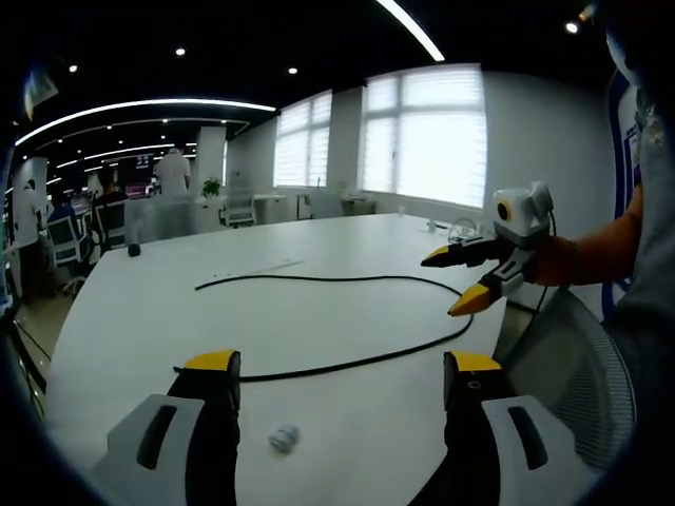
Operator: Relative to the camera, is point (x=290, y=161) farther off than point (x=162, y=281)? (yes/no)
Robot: Yes.
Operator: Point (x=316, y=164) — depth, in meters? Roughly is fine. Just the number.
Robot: 3.8
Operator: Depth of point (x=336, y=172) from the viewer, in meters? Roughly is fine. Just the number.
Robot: 3.4
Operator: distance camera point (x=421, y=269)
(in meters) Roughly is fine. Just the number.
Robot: 0.7
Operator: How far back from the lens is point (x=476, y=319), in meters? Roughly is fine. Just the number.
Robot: 0.4
